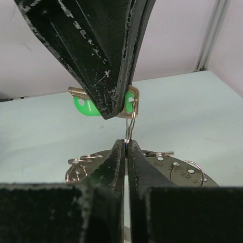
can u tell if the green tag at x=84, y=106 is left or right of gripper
left
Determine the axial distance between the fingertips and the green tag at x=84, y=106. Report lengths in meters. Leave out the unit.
0.025
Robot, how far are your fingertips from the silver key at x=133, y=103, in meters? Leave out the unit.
0.028
